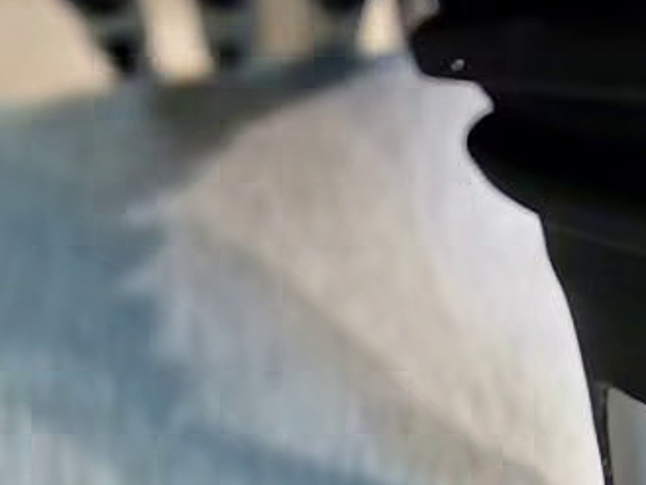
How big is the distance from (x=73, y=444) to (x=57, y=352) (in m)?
0.017

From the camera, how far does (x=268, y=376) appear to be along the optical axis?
118 millimetres

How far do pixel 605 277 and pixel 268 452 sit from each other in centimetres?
6.6

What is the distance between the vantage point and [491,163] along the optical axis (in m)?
0.081

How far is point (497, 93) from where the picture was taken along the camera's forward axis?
76mm

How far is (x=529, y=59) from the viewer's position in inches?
2.64

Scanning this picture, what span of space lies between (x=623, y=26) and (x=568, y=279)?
37 mm

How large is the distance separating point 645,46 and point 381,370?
0.078m

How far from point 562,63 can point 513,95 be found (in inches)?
0.44

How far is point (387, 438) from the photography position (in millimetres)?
117

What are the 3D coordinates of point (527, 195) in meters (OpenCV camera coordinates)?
(0.025, -0.006, 0.077)

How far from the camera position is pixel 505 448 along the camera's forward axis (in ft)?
0.388

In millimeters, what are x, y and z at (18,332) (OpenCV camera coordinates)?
(-56, 17, 111)

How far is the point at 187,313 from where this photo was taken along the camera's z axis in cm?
11.9

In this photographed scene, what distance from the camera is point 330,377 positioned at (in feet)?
0.393

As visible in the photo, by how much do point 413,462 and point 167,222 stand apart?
2.63 inches

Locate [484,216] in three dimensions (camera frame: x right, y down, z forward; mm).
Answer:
(35, -6, 135)

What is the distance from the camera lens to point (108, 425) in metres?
0.109
